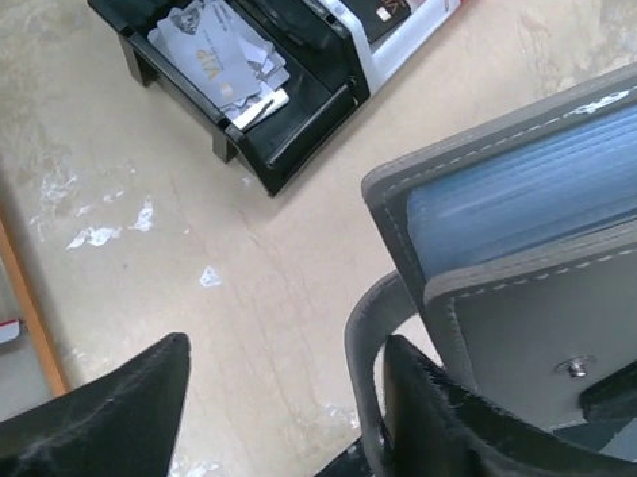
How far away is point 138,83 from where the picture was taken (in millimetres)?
433

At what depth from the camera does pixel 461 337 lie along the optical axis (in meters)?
0.09

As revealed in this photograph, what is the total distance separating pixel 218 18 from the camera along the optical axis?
438 mm

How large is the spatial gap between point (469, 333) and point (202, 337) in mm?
354

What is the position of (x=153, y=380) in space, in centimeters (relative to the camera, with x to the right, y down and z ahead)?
(-3.5, 3.0, 11.0)

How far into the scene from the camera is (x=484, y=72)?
49.4cm

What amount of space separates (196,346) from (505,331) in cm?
35.6

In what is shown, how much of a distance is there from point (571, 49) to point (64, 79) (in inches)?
18.21

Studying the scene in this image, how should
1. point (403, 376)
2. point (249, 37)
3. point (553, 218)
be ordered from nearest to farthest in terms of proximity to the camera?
point (553, 218), point (403, 376), point (249, 37)

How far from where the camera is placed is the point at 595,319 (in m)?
0.10

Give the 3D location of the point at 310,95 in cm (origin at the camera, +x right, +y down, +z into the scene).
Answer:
(-0.7, -12.2, 45.5)

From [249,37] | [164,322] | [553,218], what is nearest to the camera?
[553,218]

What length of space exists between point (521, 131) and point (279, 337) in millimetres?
358

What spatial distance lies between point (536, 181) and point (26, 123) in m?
0.43

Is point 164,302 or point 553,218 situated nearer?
point 553,218

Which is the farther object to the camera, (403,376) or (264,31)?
(264,31)

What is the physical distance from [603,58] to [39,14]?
515 millimetres

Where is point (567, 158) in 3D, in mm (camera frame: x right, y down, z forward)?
(42, -13, 89)

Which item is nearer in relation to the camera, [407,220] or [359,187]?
[407,220]

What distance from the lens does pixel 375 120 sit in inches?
18.42

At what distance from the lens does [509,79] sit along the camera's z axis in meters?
0.50

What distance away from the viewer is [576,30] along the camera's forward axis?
518 millimetres

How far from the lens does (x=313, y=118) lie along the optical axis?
413 millimetres
